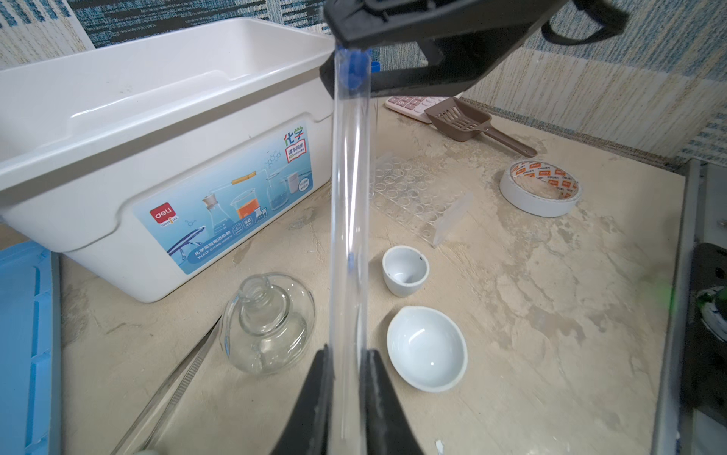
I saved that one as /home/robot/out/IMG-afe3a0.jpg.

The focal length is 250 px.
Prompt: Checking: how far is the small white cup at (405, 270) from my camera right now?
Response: approximately 274 mm

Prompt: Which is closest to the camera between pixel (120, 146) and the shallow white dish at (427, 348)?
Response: pixel (120, 146)

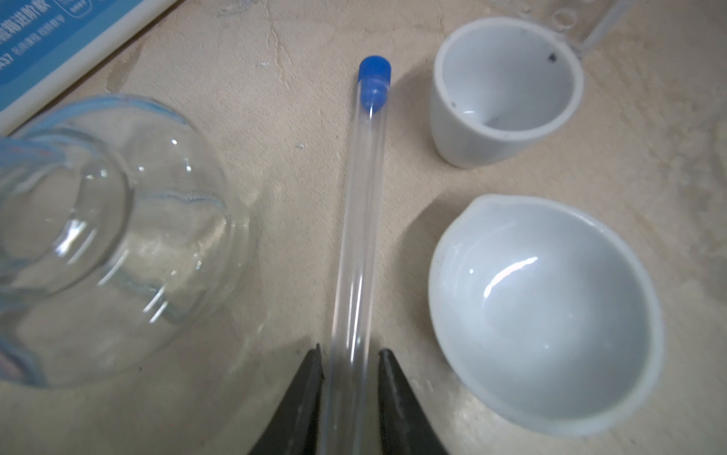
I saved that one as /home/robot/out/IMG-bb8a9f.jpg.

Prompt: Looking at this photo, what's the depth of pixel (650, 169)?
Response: approximately 107 mm

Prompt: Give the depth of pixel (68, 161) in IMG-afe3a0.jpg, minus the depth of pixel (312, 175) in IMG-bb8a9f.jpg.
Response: 31 mm

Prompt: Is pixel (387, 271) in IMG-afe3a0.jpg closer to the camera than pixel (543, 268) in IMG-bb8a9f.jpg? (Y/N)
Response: N

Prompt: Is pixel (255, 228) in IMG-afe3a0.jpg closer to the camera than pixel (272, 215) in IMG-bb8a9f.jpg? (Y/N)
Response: N

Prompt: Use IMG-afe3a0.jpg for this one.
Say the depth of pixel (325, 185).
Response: approximately 391 mm

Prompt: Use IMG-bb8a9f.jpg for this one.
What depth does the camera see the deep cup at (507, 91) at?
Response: approximately 100 mm

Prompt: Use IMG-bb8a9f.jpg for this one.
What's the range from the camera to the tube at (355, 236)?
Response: approximately 108 mm

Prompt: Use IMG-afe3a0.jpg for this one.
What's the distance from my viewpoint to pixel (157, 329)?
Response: approximately 254 mm

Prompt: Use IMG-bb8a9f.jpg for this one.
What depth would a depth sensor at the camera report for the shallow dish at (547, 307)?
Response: approximately 88 mm

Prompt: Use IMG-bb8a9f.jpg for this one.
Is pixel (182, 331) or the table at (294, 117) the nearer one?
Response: pixel (182, 331)

